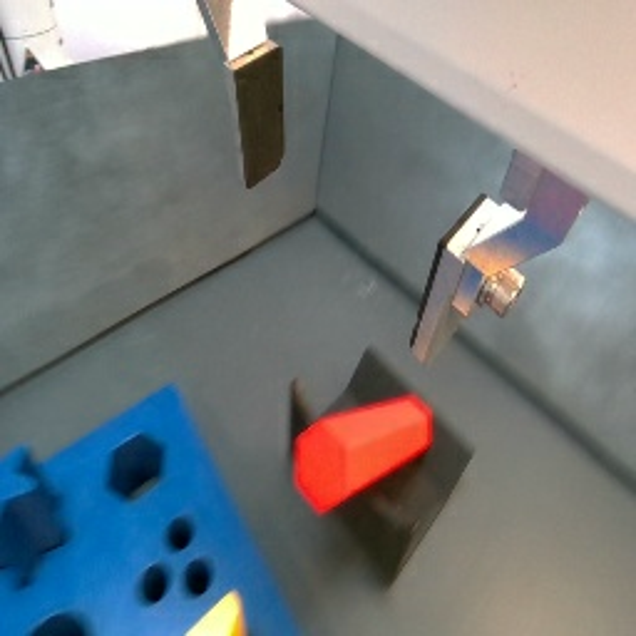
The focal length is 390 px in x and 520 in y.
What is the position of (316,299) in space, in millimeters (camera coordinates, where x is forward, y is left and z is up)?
(475, -8, 19)

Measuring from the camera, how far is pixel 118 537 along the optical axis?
0.840ft

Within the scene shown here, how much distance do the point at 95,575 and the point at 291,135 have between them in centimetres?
45.6

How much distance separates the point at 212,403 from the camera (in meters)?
0.381

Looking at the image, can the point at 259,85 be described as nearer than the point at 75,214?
Yes

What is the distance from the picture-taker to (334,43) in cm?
59.3

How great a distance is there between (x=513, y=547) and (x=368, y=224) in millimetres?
326

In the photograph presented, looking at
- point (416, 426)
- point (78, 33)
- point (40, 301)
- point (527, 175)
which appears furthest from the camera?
point (78, 33)

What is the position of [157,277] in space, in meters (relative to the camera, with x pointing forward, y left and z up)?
(0.447, 0.176, 0.038)

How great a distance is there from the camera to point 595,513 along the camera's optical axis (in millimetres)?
342

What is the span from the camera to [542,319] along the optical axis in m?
0.409

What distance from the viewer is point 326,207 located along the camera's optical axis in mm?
562

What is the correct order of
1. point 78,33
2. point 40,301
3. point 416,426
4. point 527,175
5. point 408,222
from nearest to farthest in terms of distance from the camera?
1. point 527,175
2. point 416,426
3. point 40,301
4. point 408,222
5. point 78,33

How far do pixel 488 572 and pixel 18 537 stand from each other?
1.076 ft

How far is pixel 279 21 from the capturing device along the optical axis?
54.4cm

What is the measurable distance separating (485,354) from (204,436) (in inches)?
12.05

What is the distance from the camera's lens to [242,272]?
495 millimetres

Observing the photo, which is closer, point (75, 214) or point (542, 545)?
point (542, 545)

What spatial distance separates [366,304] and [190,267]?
216 millimetres

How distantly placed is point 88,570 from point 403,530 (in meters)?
0.203

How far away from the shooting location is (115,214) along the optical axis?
42.4cm

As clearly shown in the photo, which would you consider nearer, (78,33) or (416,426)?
(416,426)

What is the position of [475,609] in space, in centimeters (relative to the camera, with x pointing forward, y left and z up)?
(29.2, -12.5, -16.5)
